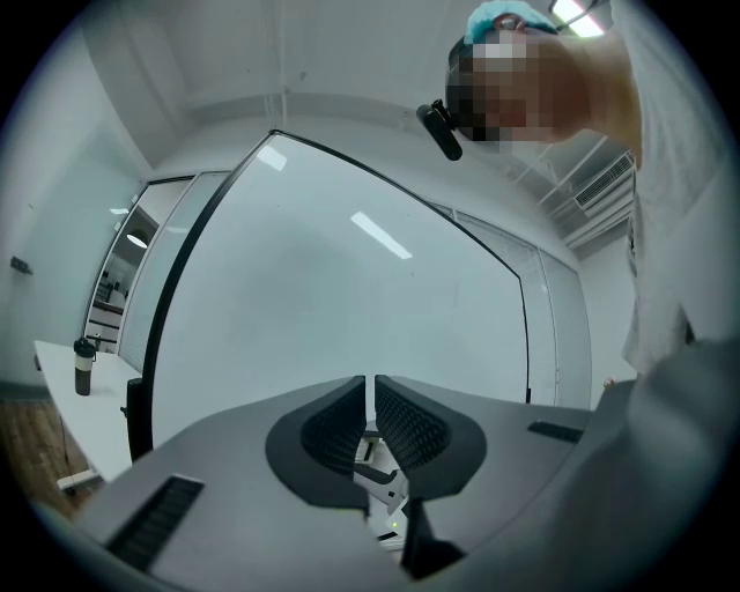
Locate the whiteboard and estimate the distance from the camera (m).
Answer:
[348,290], 0.297 m

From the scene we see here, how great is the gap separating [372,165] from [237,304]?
1474 millimetres

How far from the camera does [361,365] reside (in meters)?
0.277

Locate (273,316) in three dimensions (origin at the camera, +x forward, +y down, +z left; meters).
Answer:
(0.233, 0.031, 0.138)

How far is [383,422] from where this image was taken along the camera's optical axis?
0.093 meters

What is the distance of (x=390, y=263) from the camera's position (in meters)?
0.353

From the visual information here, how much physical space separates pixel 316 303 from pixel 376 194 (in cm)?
29.5

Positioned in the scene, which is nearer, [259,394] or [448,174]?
[259,394]

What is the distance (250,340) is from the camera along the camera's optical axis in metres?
0.211

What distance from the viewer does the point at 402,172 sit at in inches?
48.93

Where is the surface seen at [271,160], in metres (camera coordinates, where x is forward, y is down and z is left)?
(0.278, -0.277, 0.201)

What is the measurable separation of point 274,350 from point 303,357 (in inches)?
1.68

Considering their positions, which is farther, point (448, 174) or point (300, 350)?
point (448, 174)

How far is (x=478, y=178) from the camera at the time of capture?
1.414 meters

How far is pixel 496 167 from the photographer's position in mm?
1579

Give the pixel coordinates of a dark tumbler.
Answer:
(81, 369)

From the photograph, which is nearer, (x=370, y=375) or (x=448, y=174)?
(x=370, y=375)

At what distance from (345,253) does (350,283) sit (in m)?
0.057

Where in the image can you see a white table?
(87, 422)

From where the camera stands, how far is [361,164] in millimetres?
385
